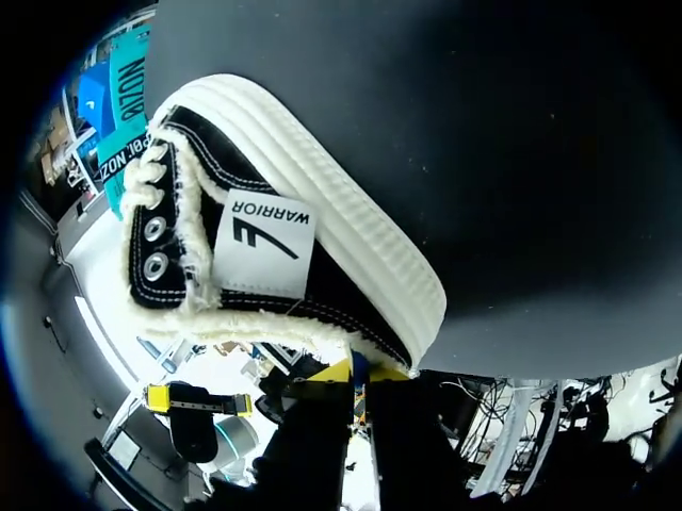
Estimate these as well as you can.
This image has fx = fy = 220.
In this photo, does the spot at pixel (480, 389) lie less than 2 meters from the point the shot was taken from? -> yes
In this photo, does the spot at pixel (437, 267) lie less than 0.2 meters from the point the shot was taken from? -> yes
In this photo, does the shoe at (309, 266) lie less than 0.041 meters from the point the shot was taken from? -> no
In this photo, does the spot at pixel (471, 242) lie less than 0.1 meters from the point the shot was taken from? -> yes
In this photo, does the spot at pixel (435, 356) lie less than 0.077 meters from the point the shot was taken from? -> no
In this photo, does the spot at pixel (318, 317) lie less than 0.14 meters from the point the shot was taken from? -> yes
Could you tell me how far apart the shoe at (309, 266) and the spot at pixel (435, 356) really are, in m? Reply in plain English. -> roughly 0.124 meters
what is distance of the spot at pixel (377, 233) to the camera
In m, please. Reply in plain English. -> I'd say 0.089 meters.
